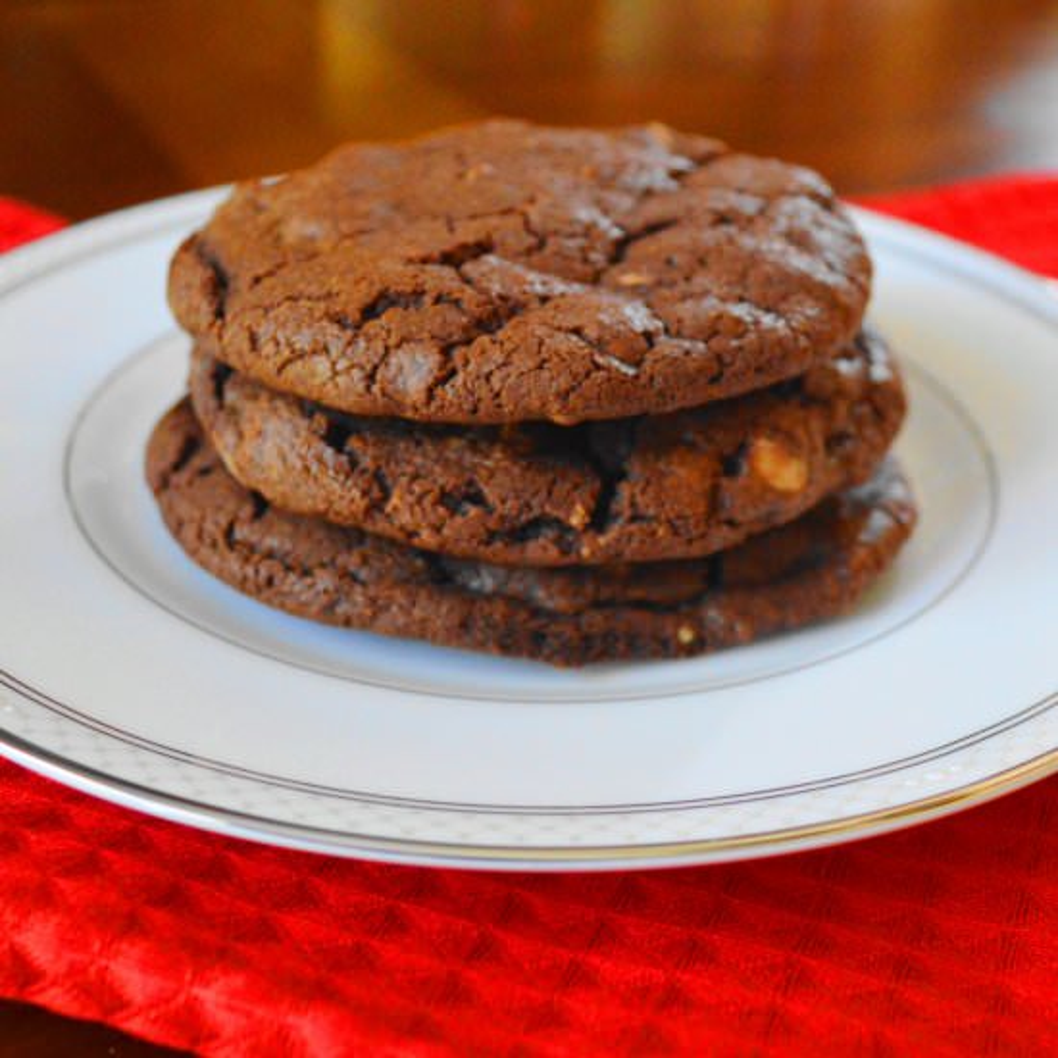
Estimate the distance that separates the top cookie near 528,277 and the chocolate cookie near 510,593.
Roughly 3.5 centimetres in a straight line.
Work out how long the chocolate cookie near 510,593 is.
Around 7.8 centimetres, longest side.
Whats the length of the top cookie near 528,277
7.9 centimetres end to end.
